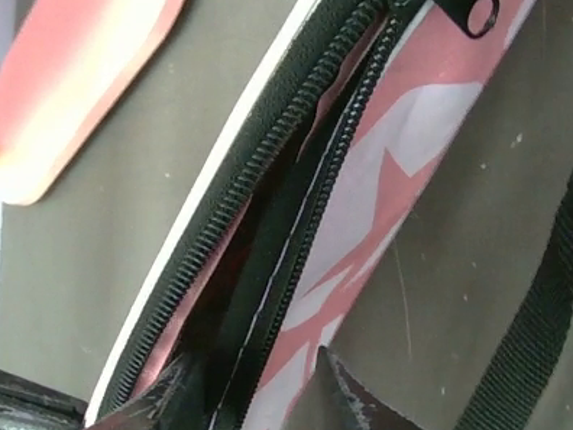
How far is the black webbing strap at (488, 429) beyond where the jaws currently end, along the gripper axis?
Approx. 1.5 in.

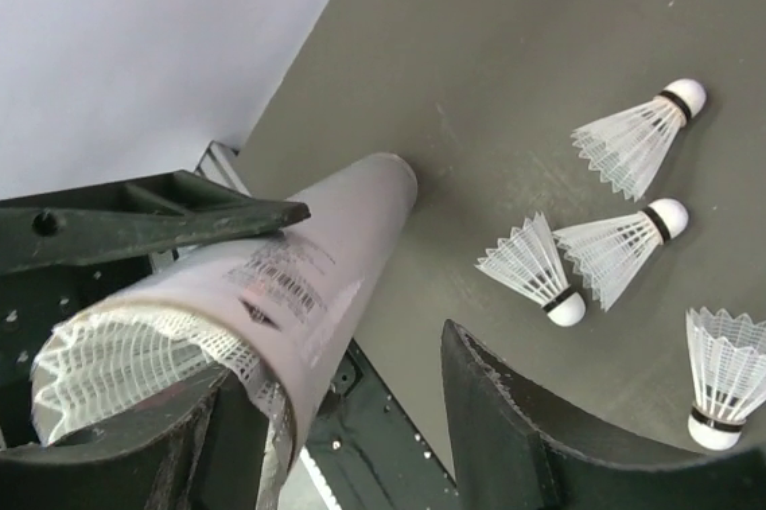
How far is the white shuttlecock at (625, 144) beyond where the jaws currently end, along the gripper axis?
Approx. 7.5 in.

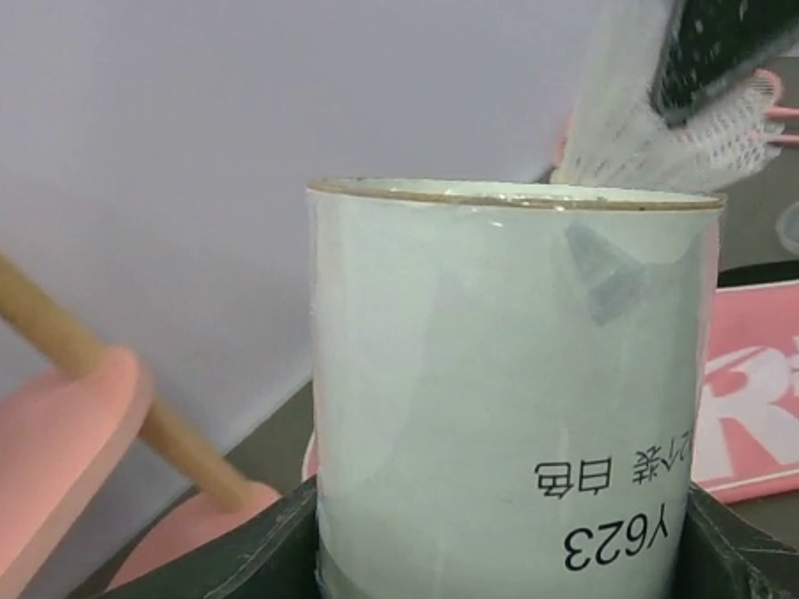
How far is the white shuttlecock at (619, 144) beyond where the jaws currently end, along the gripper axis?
Approx. 4.5 in.

